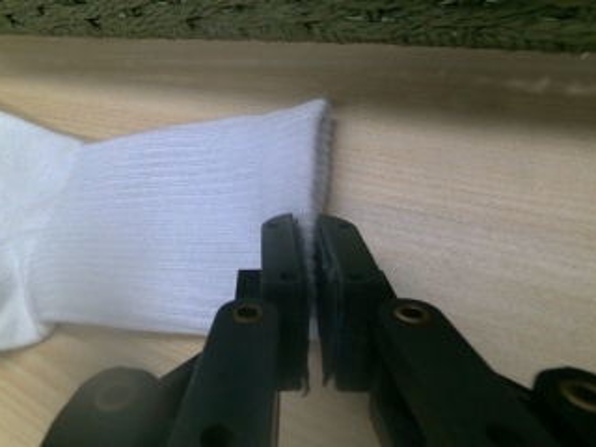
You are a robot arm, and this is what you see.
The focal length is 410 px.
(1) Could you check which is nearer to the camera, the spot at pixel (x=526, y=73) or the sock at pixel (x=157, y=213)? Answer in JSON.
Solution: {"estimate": "spot at pixel (x=526, y=73)"}
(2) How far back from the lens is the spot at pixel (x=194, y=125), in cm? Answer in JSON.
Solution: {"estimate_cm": 14.2}
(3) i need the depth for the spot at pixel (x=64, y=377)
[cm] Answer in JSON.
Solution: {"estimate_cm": 13.1}
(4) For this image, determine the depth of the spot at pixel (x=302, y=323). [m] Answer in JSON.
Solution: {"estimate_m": 0.073}
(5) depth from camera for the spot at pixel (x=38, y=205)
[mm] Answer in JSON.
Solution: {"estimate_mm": 156}
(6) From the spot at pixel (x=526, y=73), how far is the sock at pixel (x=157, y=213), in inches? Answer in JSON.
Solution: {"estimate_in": 4.7}
